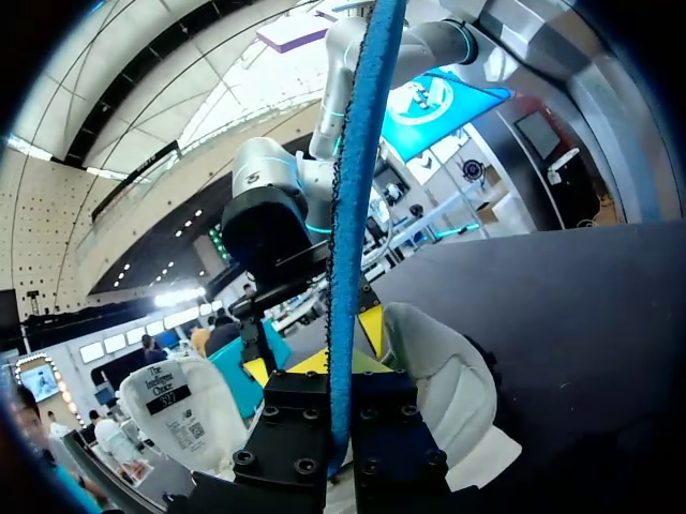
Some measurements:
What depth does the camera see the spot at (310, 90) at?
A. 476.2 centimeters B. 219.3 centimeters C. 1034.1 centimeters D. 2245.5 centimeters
A

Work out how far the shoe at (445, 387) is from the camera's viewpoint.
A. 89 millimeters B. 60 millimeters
A

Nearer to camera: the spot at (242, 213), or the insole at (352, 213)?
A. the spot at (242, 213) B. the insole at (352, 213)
B

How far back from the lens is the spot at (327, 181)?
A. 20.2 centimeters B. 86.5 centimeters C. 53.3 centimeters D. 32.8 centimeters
D

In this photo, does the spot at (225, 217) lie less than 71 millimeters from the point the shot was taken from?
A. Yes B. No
B

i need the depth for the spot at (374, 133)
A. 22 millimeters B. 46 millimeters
B

